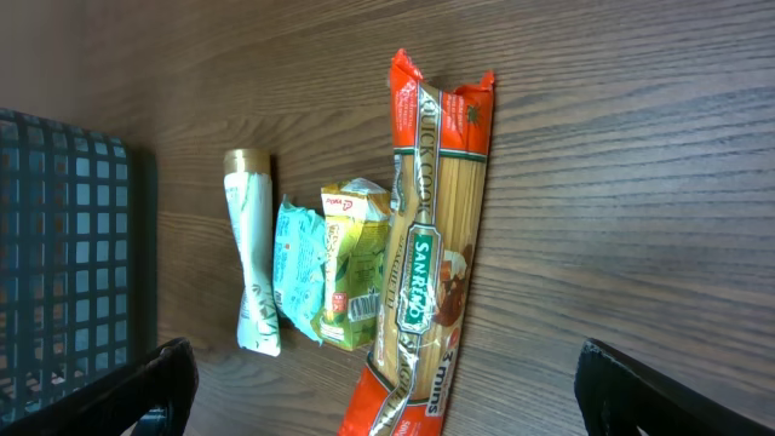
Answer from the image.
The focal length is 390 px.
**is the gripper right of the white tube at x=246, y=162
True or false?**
true

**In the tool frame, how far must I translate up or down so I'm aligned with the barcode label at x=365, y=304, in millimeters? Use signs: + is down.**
131

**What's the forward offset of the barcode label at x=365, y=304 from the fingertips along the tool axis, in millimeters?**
195

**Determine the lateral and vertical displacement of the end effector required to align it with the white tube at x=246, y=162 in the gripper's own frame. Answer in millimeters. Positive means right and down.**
-144, 46

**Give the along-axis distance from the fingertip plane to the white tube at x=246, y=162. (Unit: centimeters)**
32

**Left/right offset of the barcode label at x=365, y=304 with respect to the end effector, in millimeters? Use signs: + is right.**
-17

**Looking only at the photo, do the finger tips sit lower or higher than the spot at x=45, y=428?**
higher

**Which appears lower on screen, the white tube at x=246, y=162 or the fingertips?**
the fingertips

